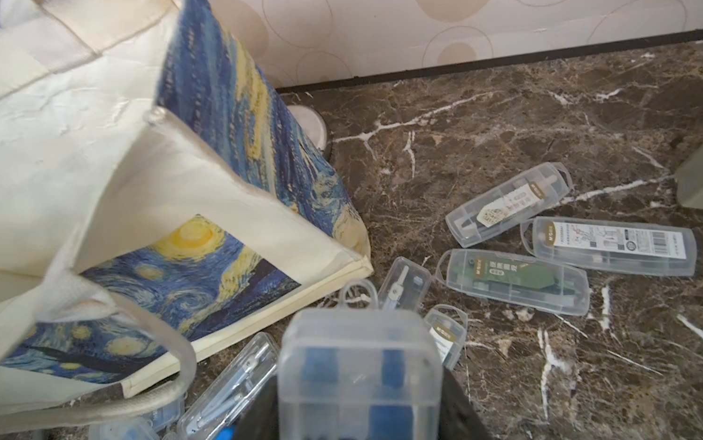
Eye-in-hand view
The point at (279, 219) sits 22 cm from the camera.
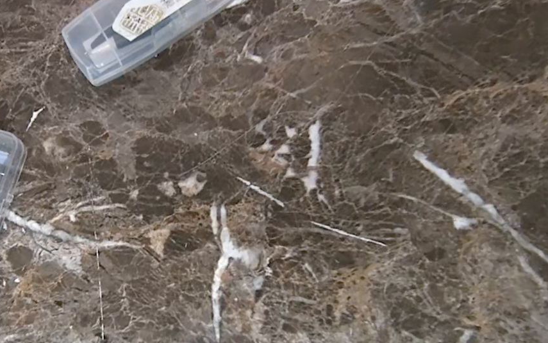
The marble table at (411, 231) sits 26 cm from the camera.
